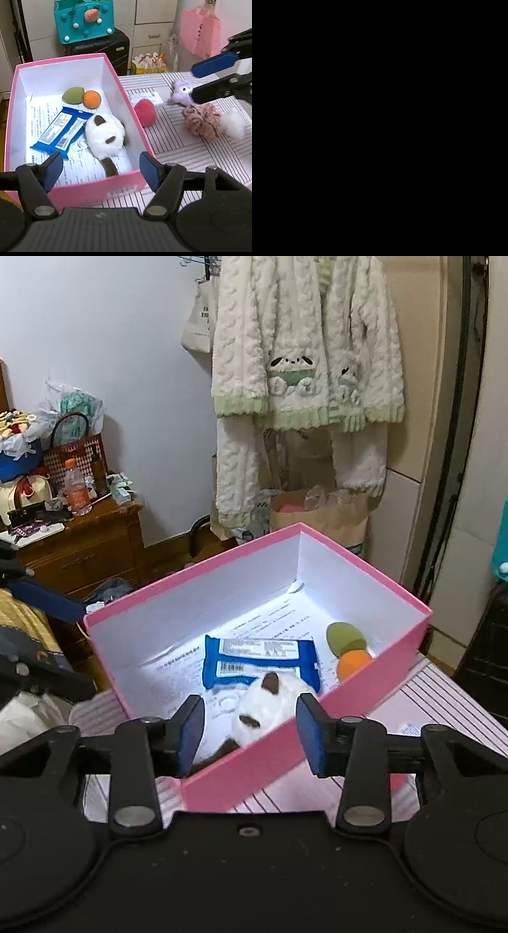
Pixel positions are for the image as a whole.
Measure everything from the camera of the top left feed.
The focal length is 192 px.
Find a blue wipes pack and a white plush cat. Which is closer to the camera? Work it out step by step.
Blue wipes pack: pixel (60, 132), depth ≈ 36.9 cm
White plush cat: pixel (103, 136), depth ≈ 31.2 cm
Comparison: 31.2 < 36.9
Closer to the camera: white plush cat
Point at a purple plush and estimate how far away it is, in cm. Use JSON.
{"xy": [180, 91], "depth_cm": 43.9}
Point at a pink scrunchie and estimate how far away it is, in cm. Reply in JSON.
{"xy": [201, 121], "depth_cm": 37.4}
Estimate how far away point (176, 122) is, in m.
0.41
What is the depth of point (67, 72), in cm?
42.1
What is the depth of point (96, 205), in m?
0.29
